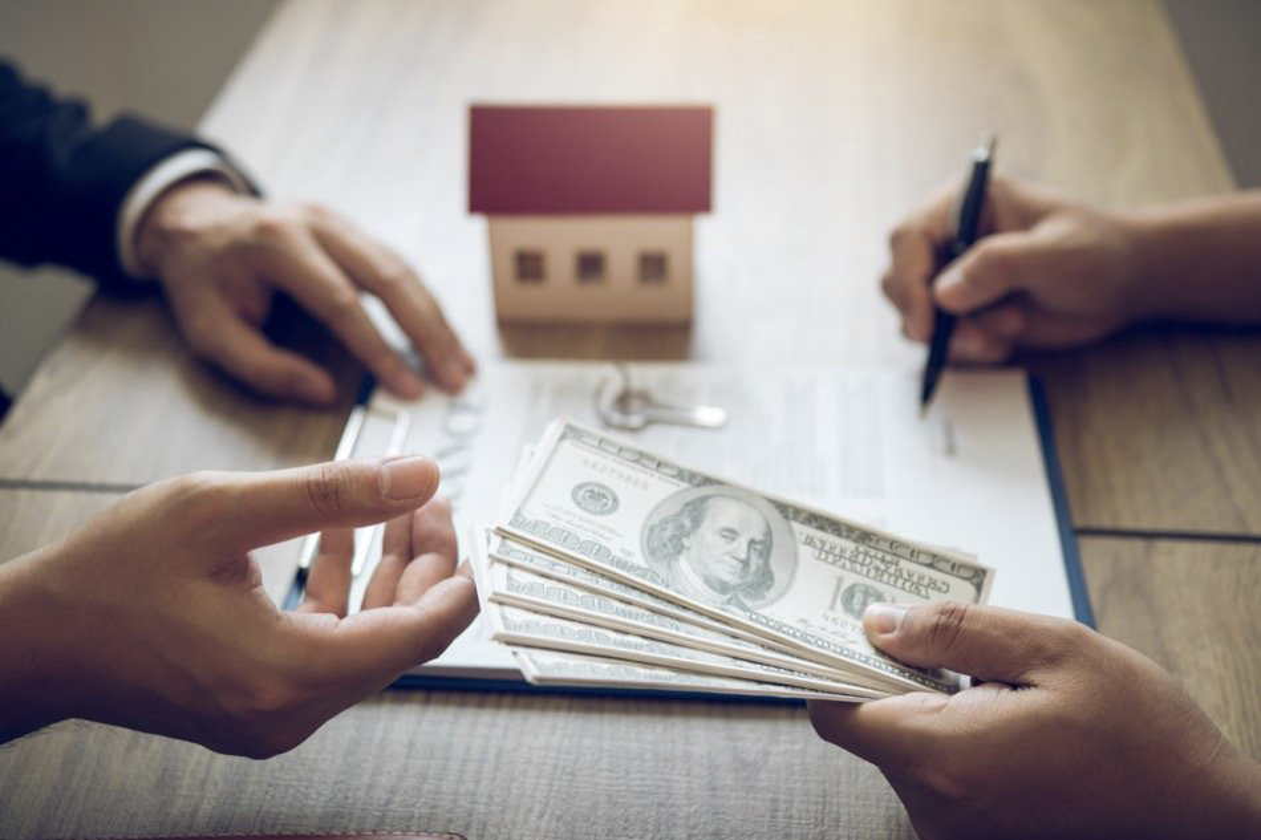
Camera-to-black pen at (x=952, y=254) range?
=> 0.707 m
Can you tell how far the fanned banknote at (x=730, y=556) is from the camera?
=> 0.589 m
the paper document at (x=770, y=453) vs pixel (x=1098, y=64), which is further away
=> Pixel (x=1098, y=64)
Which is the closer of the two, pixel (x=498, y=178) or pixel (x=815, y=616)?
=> Pixel (x=815, y=616)
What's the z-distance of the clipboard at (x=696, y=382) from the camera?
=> 0.706 m
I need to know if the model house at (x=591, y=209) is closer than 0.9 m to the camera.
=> Yep
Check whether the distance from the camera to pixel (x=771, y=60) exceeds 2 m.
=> Nope
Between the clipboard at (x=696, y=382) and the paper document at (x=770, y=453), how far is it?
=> 0.054 m
